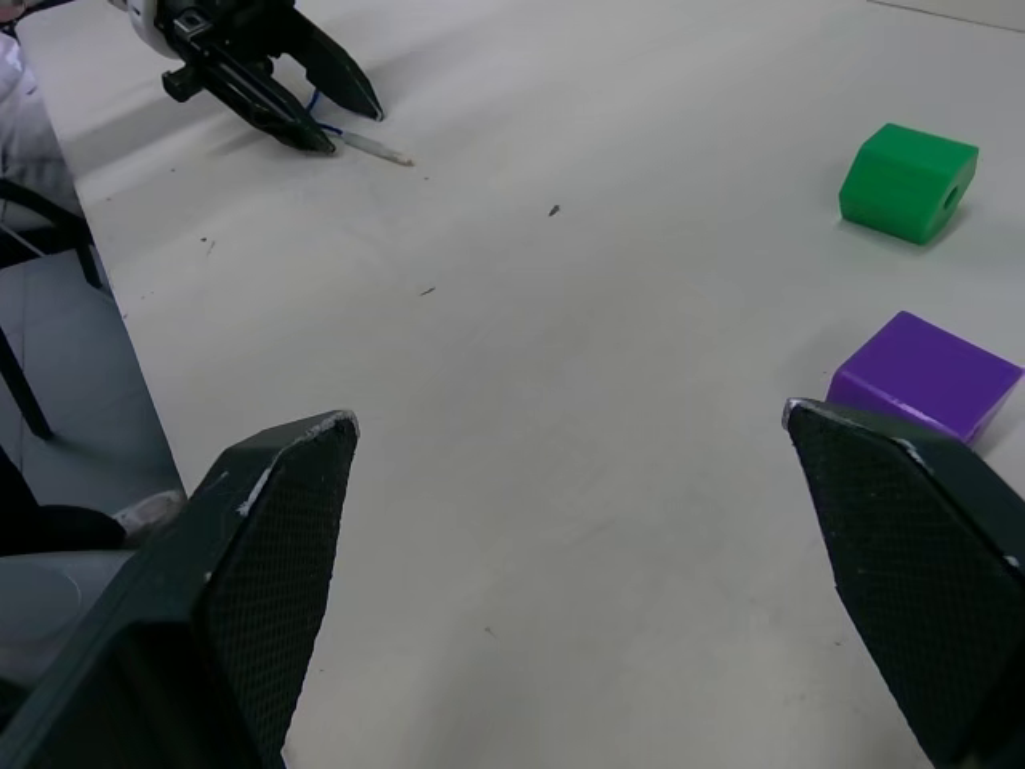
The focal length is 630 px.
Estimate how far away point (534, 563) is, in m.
0.154
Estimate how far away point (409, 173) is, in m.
0.290
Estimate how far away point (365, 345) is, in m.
0.218
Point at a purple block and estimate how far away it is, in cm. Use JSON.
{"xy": [926, 374], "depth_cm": 13.9}
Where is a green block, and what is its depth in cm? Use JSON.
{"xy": [907, 181], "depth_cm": 19.0}
